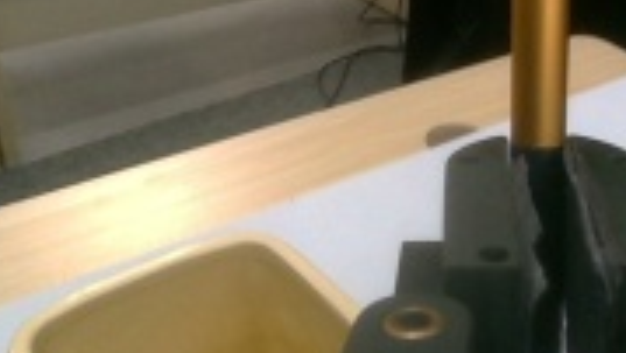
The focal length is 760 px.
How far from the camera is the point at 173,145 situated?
5.557 feet

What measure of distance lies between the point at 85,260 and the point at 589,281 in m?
0.371

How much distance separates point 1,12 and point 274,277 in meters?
1.321

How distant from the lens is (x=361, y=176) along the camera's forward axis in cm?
45.6

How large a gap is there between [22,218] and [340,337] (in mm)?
286

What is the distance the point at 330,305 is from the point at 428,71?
1409 mm

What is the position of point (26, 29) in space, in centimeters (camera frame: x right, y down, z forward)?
(-49.7, -26.3, 145.8)

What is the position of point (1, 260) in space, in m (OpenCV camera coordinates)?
(-0.154, 0.042, 0.424)

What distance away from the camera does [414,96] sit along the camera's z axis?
1.885ft

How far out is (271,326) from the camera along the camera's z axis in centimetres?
25.6

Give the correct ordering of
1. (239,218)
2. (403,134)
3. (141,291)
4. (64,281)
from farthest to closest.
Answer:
(403,134), (239,218), (64,281), (141,291)

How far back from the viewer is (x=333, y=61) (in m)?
2.037

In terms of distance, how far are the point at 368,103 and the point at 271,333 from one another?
0.330 meters

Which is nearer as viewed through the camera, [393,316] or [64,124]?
[393,316]

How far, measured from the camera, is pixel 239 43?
6.374ft

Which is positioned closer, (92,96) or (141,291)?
(141,291)

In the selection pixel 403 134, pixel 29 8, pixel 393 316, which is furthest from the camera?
pixel 29 8

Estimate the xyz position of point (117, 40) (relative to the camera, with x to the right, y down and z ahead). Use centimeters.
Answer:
(-42.9, -31.0, 181.6)

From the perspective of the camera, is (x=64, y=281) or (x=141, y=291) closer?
(x=141, y=291)

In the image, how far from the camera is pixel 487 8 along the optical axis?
5.018ft

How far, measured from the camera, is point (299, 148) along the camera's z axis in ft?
1.684

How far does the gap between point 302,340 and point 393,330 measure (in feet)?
0.599

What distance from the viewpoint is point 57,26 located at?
58.57 inches
